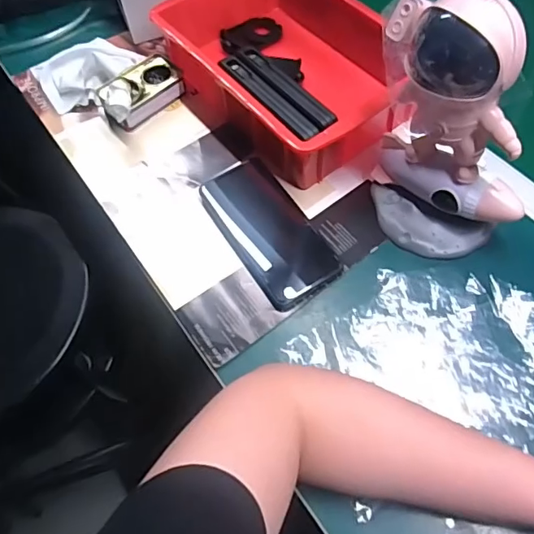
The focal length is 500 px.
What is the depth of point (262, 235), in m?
0.51
